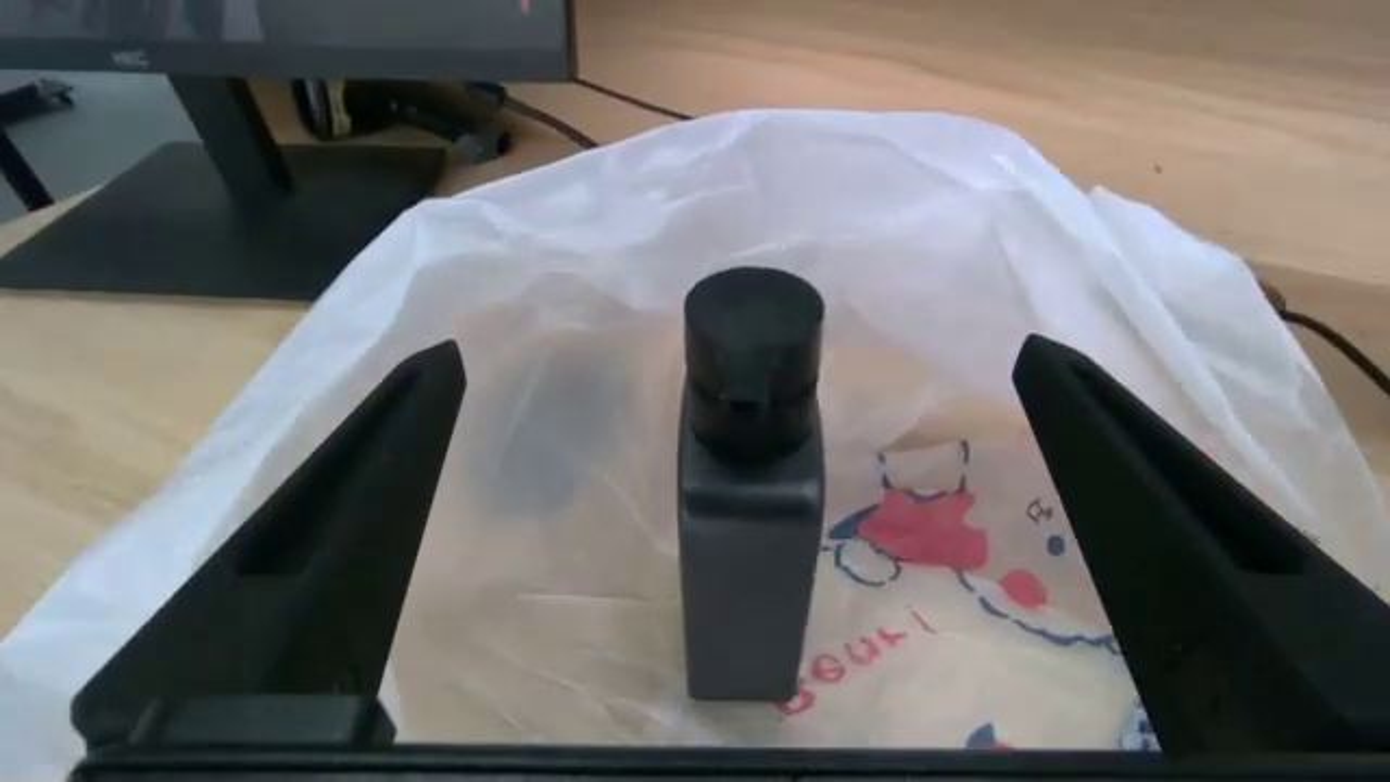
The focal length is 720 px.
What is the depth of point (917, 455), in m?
0.288
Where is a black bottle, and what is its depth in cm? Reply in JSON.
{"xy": [750, 465], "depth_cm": 16.6}
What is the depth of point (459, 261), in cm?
15.9
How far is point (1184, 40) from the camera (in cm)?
34.2
